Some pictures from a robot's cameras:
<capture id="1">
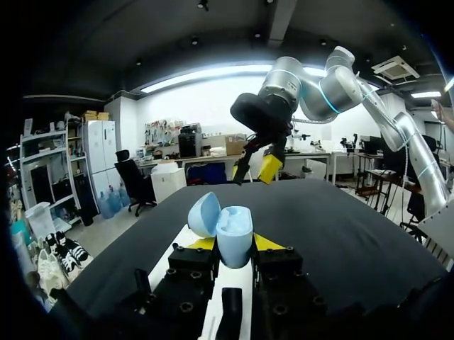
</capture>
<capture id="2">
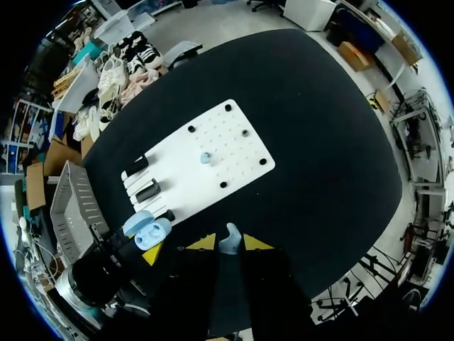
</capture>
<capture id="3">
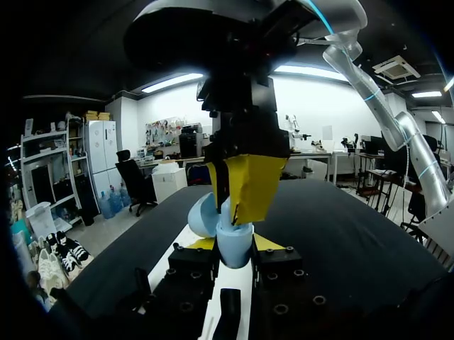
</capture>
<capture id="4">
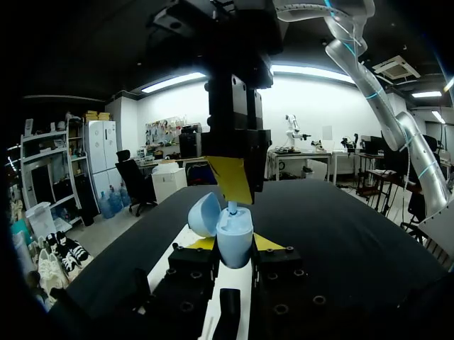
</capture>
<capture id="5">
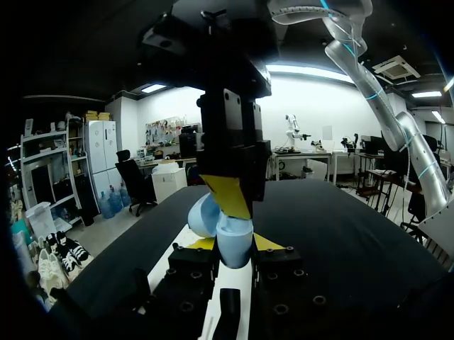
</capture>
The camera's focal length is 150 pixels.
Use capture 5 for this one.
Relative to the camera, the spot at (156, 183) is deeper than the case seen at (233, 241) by 200.1 cm.
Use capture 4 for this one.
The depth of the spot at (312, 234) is 26.9 cm.
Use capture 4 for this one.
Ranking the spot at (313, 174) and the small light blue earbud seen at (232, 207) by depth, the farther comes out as the spot at (313, 174).
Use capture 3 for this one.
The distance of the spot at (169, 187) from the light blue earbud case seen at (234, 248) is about 227.2 cm.
